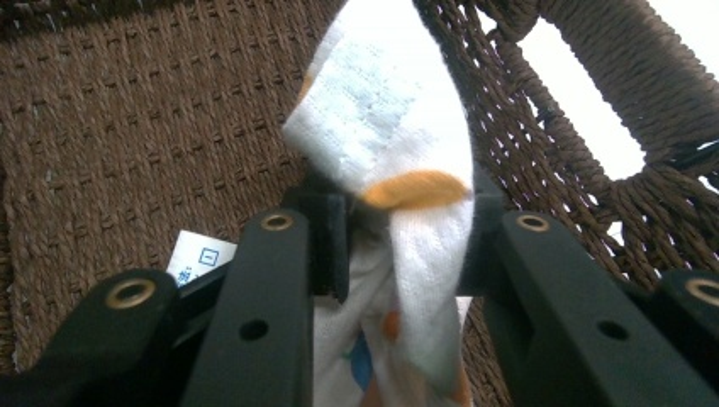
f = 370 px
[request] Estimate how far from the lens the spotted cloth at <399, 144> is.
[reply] In camera coordinates, the spotted cloth at <399, 144> has a depth of 7.9cm.
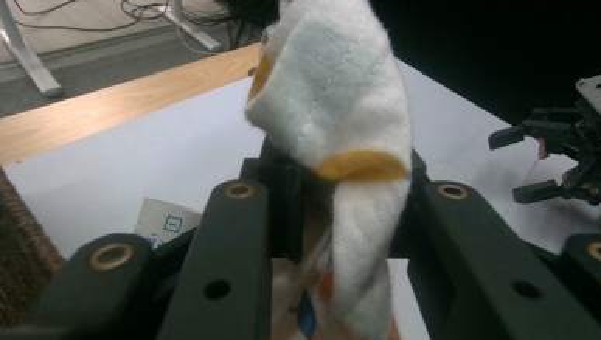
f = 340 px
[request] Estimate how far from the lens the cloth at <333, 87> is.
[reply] In camera coordinates, the cloth at <333, 87> has a depth of 7.9cm.
